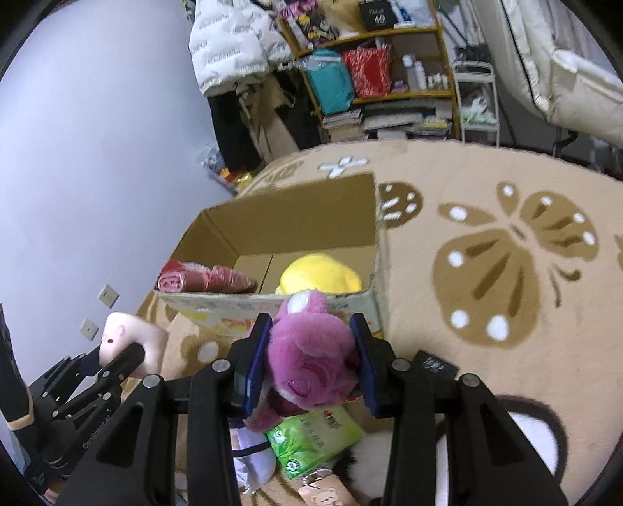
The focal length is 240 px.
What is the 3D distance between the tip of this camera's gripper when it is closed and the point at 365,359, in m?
0.05

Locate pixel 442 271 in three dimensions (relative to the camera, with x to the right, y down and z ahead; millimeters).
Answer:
(155, 16, 253)

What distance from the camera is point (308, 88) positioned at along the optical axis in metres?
0.96

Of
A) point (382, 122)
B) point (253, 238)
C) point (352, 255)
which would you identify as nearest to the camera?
point (352, 255)

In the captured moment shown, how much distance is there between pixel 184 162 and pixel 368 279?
1.25 m

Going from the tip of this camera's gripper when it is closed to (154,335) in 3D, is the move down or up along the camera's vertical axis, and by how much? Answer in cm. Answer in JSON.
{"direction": "down", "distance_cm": 3.1}

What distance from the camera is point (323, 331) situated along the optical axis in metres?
0.09

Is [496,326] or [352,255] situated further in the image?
[352,255]

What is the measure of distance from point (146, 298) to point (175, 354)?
0.23 m

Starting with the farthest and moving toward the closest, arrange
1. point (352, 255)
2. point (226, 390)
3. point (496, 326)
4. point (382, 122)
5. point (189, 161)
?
point (189, 161)
point (382, 122)
point (352, 255)
point (496, 326)
point (226, 390)

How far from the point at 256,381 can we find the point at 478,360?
0.705 ft

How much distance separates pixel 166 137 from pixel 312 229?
3.883 feet

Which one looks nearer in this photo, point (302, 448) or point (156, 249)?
point (302, 448)

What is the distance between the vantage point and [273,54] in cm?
75.9

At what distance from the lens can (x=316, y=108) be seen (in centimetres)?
104.8

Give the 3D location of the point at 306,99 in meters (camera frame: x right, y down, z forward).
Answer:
(-0.024, -0.863, 1.103)

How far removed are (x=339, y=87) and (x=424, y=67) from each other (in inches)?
18.46

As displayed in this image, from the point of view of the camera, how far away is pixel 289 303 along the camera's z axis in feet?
0.39

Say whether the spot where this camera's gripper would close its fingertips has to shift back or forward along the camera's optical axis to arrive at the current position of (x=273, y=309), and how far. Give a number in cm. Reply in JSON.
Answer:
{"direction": "forward", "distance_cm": 5.5}

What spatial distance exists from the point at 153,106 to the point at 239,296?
132.0 cm

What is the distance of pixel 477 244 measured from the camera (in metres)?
0.26

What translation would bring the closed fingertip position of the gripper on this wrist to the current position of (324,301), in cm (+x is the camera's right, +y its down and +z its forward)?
(0.5, -1.6, -1.4)

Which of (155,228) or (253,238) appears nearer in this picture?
(253,238)

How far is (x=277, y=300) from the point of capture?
0.558ft

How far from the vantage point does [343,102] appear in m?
0.96

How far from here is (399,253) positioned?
0.954 ft

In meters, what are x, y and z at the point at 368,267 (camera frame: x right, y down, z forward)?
(0.071, 0.012, 0.290)
